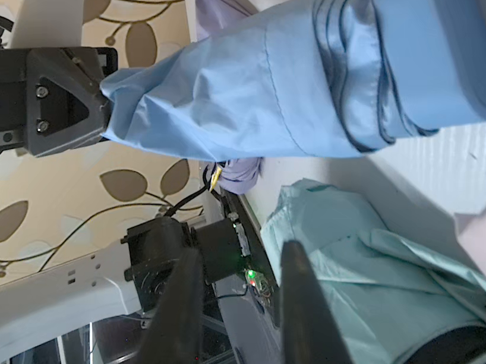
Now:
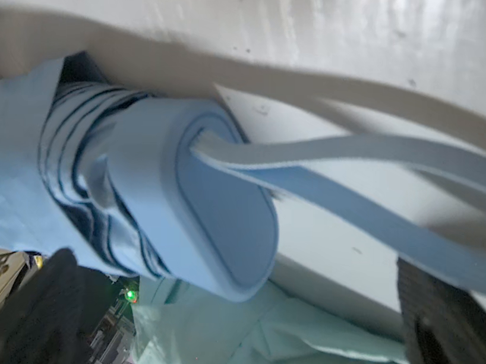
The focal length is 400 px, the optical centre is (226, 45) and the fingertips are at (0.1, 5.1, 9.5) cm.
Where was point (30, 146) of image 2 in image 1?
[306, 2]
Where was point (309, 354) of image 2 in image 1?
[400, 256]
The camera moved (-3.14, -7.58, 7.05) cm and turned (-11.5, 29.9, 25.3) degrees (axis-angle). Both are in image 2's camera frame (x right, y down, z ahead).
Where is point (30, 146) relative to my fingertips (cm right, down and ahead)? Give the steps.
Match in image 1: (306, 2)
Lens distortion: small
Corrected for the turn = (306, 2) rotated by (11.5, -29.9, -25.3) degrees = (47, -70)
Disparity in y = -70 - 146 = -216 px
Pixels from centre = -70 - 45 = -115 px
Depth = (focal length * move down - pixels from centre * move ahead) / disparity = (400 * (-7.58) - (-115) * 7.05) / (-216) = (-3032 - (-810.75)) / (-216) = -2221.25 / (-216) = 10.3 cm
Right of the camera = (x - centre x) * depth / focal length = (30 - 226) * 10.3 / 400 = -5.0 cm
Down from the camera = (y - centre y) * depth / focal length = (146 - 45) * 10.3 / 400 = 2.6 cm
Offset = (right, down, depth) - fingertips = (-5.0, 2.6, 10.3) - (0.1, 5.1, 9.5) = (-5.1, -2.5, 0.8) cm
Between the fingers? no
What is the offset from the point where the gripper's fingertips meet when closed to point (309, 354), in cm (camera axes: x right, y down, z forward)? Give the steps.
Match in image 1: (400, 256)
Lens distortion: small
Corrected for the turn = (400, 256) rotated by (11.5, -29.9, -25.3) degrees = (227, 111)
Disparity in y = 111 - 354 = -243 px
Pixels from centre = 111 - 45 = 66 px
Depth = (focal length * move down - pixels from centre * move ahead) / disparity = (400 * (-7.58) - 66 * 7.05) / (-243) = (-3032 - 465.3) / (-243) = -3497.3 / (-243) = 14.4 cm
Right of the camera ~ 3.0 cm
Down from the camera ~ 10.4 cm
Offset = (right, down, depth) - fingertips = (3.0, 10.4, 14.4) - (0.1, 5.1, 9.5) = (2.9, 5.3, 4.9) cm
Between the fingers? no
